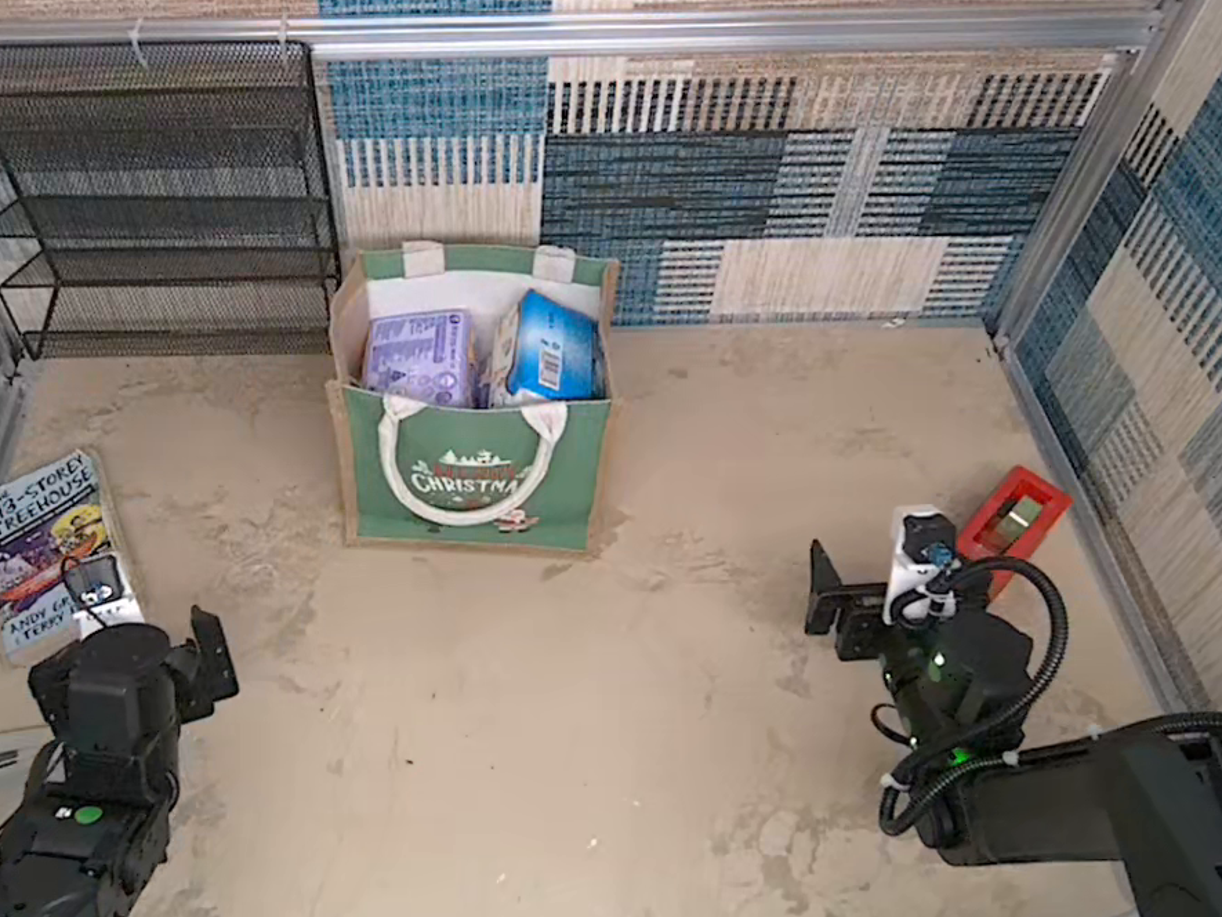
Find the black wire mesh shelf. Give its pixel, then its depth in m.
(126, 195), 1.118 m
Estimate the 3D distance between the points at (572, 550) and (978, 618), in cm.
39.9
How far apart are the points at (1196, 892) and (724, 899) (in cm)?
42.1
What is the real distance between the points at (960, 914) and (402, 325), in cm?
68.6
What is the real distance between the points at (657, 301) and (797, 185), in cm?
20.6
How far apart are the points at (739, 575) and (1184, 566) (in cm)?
40.7
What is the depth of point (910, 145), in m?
1.090
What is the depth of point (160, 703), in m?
0.664
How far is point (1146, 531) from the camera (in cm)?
103.0
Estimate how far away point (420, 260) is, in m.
0.991
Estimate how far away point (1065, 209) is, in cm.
111.3
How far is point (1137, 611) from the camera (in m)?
1.042
